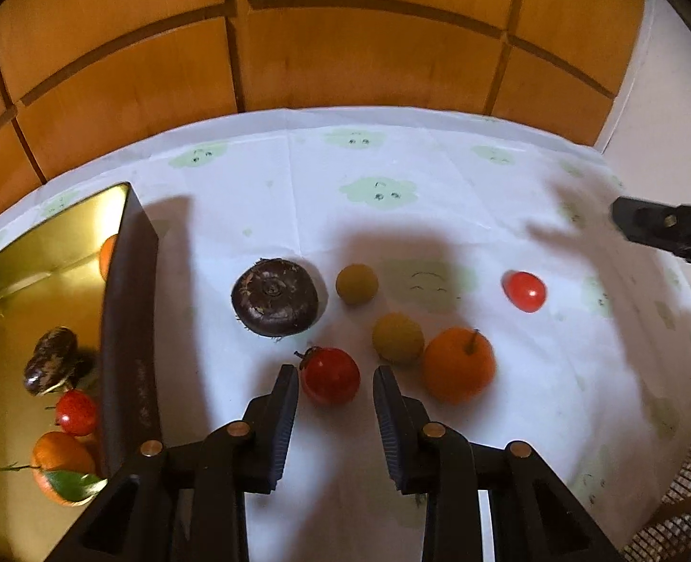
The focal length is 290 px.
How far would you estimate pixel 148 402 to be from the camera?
11.3 centimetres

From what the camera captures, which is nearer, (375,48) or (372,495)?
(372,495)

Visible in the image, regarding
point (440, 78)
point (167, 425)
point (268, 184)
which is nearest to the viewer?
point (167, 425)

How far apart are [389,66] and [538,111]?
0.312 m

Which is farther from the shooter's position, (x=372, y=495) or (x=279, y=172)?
(x=279, y=172)

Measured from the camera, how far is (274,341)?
15.5cm

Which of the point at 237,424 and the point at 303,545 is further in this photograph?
the point at 303,545

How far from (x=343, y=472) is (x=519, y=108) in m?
0.582

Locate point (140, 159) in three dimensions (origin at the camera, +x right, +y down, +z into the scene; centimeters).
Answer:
(-24.2, -15.0, 26.5)

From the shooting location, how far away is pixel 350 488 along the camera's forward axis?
0.113 m

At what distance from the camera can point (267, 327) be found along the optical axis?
0.143 meters

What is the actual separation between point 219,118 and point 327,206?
0.771 feet

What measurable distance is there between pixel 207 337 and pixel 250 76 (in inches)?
13.32

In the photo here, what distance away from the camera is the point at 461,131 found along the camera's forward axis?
342mm

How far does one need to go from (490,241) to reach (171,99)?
414mm

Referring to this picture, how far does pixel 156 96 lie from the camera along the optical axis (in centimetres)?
27.2

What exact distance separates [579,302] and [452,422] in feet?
0.549

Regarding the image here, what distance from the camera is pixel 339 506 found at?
4.22 inches

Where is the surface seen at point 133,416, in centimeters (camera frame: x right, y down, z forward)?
(-9.2, 5.8, 9.3)

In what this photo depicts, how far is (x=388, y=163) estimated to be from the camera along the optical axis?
269mm

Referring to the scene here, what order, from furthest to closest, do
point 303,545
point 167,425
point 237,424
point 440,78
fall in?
1. point 440,78
2. point 167,425
3. point 303,545
4. point 237,424

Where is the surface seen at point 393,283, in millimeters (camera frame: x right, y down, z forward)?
(31, 2, 186)

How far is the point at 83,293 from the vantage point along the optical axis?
15.7 cm
